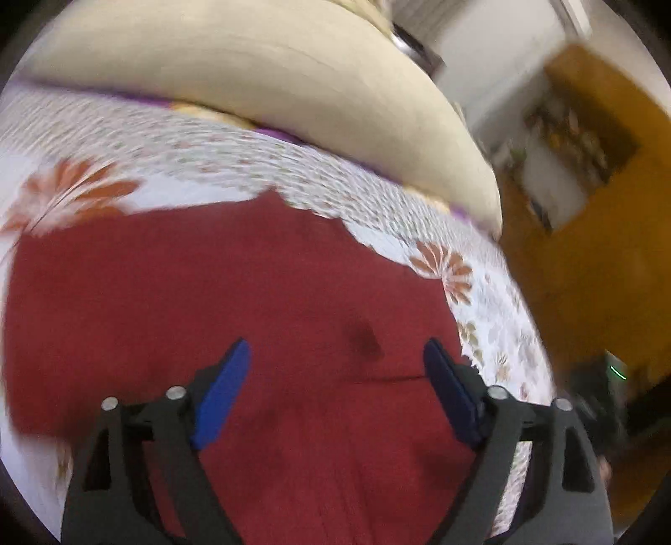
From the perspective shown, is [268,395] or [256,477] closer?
[256,477]

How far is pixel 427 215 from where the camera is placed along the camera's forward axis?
60.8 cm

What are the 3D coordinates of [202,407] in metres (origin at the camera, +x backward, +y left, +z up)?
(-0.068, 0.043, -0.043)

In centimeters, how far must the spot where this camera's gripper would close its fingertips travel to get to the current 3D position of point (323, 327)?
13.5

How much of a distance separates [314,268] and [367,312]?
8.6 cm

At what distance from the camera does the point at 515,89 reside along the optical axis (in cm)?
144.1

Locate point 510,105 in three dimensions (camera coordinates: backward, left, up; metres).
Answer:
(-1.589, -1.639, 1.610)

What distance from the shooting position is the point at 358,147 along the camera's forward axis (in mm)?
506

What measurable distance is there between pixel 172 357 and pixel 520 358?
2.293 ft

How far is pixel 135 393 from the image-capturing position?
122mm

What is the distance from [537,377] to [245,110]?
3.132 ft

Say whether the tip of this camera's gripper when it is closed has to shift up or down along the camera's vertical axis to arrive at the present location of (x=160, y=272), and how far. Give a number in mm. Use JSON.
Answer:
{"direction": "up", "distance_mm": 38}

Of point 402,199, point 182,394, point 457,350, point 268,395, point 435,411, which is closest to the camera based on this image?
point 182,394

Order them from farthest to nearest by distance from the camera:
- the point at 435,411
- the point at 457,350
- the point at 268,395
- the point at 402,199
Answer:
1. the point at 402,199
2. the point at 457,350
3. the point at 435,411
4. the point at 268,395

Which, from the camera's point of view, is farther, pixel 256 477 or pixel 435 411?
pixel 435 411

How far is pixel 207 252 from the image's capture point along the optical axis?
230mm

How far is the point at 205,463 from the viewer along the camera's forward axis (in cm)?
13.0

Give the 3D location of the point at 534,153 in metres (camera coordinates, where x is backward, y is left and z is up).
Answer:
(-1.773, -1.977, 1.222)

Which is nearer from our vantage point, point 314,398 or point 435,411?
point 314,398

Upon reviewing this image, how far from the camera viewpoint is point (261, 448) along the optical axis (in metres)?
0.160

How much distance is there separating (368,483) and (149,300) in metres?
0.253

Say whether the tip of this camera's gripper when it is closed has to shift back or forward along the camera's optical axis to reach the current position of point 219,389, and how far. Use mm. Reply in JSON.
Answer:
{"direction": "back", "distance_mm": 49}

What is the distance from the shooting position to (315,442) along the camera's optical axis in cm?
18.7

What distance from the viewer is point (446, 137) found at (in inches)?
21.48

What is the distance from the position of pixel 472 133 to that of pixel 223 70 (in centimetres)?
239.7

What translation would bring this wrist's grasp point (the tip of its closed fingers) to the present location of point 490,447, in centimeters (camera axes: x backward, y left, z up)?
(8.2, -4.2, -1.2)
